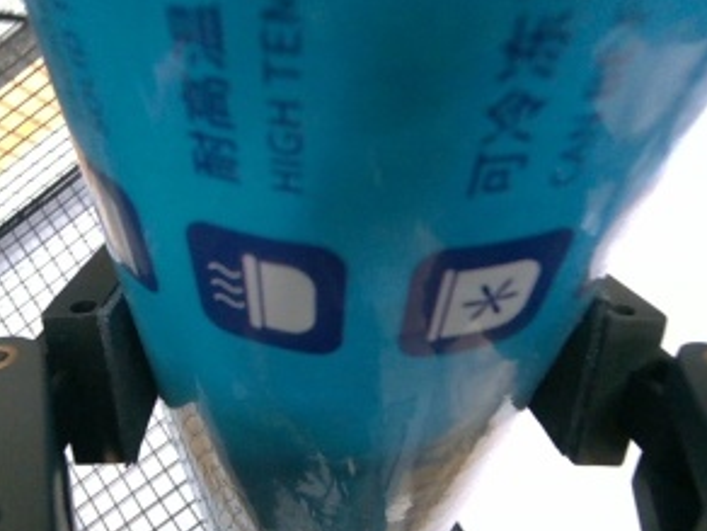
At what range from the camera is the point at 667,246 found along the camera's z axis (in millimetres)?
337

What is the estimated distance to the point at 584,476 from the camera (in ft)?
1.07

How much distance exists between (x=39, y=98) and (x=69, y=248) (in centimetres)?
10.2

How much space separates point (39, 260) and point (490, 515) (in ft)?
1.08

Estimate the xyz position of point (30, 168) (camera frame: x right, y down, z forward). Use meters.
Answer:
(-0.219, -0.066, 0.333)

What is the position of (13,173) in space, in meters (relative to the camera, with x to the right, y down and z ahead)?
(-0.230, -0.063, 0.332)

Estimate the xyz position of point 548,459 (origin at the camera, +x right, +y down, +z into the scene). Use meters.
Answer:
(0.115, 0.116, 0.327)

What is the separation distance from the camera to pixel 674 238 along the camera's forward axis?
33.8cm

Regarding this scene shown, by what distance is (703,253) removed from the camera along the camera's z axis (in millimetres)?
337

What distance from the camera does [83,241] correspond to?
0.33 meters

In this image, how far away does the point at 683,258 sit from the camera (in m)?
0.34

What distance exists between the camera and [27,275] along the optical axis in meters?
0.33

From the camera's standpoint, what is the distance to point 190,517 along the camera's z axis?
315 millimetres

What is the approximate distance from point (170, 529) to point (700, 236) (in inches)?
14.54

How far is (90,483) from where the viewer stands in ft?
1.03

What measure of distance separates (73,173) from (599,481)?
38.4 centimetres
